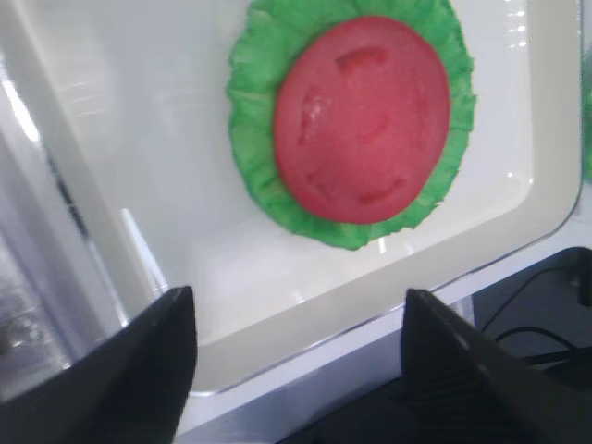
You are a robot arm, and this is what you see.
Q: How far is the tomato slice from where the picture was taken?
A: around 7.1 inches
Q: Tell me the distance from the viewpoint to the spot at (231, 85).
A: around 6.5 inches
Q: Distance from camera to the spot at (333, 100): does it exceed 10 inches? (yes/no)
A: no
